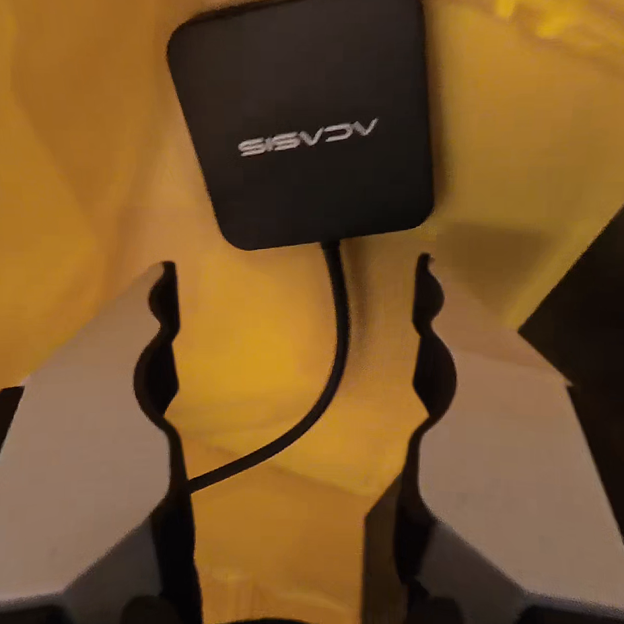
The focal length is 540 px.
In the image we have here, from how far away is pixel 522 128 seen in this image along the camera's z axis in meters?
0.146

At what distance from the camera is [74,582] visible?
0.198 feet

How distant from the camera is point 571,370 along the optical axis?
5.79 inches

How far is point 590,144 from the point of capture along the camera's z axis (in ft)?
0.483

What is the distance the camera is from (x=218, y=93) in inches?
5.43

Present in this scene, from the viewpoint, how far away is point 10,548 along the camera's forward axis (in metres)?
0.064

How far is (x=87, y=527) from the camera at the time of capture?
67 mm

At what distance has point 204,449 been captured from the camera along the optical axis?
233 millimetres

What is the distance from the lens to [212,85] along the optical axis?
5.39 inches
